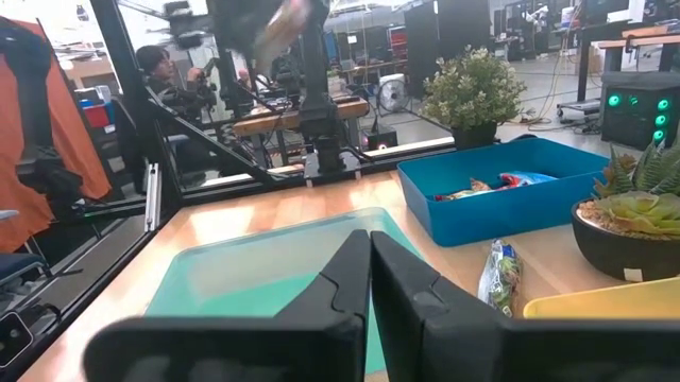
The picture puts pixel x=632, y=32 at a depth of 294.8 centimeters.
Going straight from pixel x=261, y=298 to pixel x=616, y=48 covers 402.2 centimeters.
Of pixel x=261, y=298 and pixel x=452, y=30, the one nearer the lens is pixel x=261, y=298.
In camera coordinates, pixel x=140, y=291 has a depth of 46.7 centimeters.
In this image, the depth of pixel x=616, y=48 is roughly 311.1 centimeters.
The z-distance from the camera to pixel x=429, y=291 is 6.7 centimeters.
